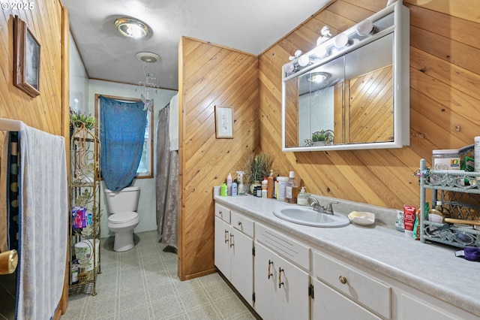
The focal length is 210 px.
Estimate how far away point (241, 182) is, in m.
2.330
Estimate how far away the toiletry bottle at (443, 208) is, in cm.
104.8
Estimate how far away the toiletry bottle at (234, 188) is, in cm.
228.6
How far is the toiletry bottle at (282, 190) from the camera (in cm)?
202.8
